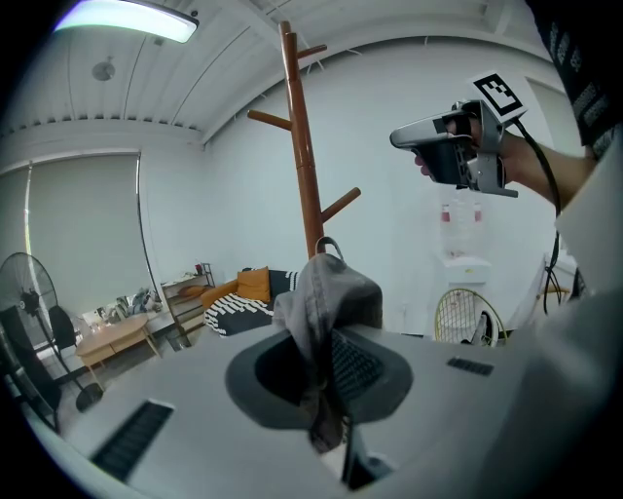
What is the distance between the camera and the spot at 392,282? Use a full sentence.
The spot at 392,282 appears at a camera distance of 105.8 cm.

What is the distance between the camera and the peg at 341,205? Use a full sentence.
The peg at 341,205 appears at a camera distance of 25.4 cm.

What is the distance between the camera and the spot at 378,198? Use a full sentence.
The spot at 378,198 appears at a camera distance of 101.7 cm.

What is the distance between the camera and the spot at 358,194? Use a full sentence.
The spot at 358,194 appears at a camera distance of 25.4 cm.

